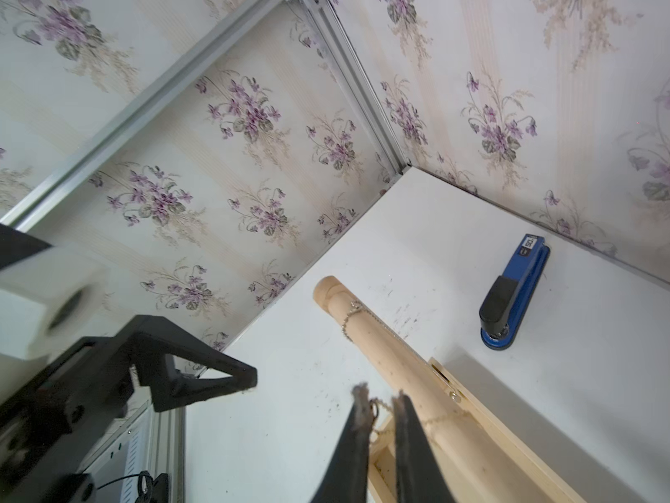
How far is it from the fingertips to the blue stapler? Reply in plain English.
=> I'd put it at 0.280 metres.
